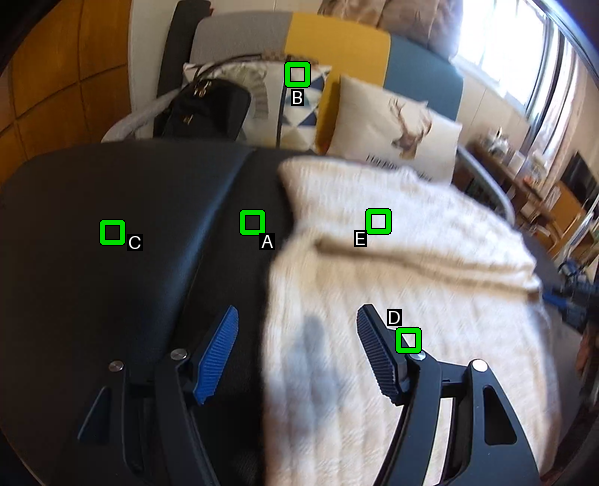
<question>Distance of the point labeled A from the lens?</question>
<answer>around 9.1 inches</answer>
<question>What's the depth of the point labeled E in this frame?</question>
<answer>around 8.1 inches</answer>
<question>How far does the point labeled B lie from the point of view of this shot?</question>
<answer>around 22.0 inches</answer>
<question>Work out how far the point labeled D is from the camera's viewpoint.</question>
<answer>around 6.1 inches</answer>
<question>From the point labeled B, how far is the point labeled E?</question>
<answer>around 24.6 inches</answer>
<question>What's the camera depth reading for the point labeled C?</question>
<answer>around 7.7 inches</answer>
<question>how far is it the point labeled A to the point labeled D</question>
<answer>around 7.2 inches</answer>
